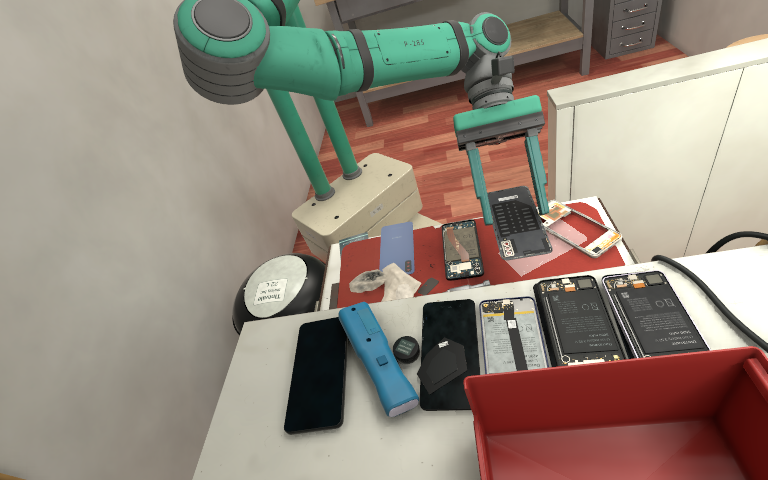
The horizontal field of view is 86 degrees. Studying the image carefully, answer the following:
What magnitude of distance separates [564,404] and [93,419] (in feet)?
3.17

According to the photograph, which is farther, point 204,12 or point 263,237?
point 263,237

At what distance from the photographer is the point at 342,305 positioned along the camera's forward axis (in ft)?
2.58

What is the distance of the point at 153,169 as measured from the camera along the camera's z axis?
1191 millimetres

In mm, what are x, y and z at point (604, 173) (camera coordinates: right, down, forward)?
(627, -189, 1165)

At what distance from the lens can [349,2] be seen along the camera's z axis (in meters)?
2.24

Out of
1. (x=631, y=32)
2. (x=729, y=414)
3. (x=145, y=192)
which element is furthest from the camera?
(x=631, y=32)

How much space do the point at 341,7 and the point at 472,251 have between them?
2007 millimetres

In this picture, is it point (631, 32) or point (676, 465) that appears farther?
point (631, 32)

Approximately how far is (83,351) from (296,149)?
814mm

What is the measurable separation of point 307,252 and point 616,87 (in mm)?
1422

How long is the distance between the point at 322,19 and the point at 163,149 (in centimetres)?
200.3

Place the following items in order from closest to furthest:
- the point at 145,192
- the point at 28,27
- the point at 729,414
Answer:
the point at 729,414 < the point at 28,27 < the point at 145,192

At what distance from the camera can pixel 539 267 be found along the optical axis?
727 mm

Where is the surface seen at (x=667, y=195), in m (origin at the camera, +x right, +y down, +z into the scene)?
(0.839, -0.132, 1.211)

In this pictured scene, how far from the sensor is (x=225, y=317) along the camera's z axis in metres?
1.40

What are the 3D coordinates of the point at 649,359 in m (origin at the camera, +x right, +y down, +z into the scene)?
(0.221, 0.099, 0.340)

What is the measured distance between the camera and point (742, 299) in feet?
1.58

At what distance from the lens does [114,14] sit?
1149mm

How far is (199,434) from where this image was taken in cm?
118.4

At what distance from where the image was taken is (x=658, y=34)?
2591 mm

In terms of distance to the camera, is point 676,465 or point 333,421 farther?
point 333,421

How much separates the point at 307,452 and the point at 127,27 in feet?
4.25
